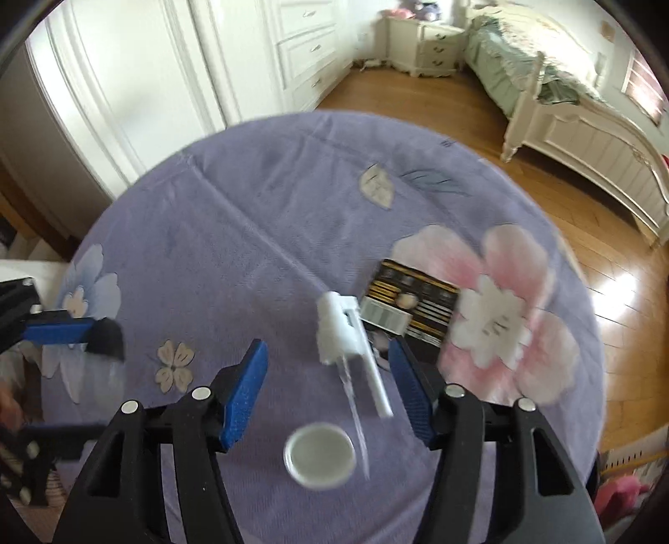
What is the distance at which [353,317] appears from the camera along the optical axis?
136 mm

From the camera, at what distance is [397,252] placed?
165 millimetres

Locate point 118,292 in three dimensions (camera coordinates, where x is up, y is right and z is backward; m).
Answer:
(-0.012, -0.184, -0.171)

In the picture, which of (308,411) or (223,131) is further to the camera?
(223,131)

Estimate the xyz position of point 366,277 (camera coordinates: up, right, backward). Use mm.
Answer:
(1, 24, -158)

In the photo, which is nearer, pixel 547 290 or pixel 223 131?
pixel 547 290

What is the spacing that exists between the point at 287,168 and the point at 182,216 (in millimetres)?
103

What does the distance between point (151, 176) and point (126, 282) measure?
0.14 m

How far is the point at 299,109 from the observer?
108.5 cm

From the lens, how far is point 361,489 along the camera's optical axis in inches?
4.03

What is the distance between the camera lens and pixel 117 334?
153 mm

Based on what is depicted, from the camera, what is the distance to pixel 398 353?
0.330 feet

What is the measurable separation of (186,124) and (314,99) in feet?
3.25

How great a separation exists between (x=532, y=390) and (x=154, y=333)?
0.26m

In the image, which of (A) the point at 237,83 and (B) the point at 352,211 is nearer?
(B) the point at 352,211

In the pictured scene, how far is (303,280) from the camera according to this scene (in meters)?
0.16

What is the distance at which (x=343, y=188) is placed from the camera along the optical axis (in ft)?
0.64

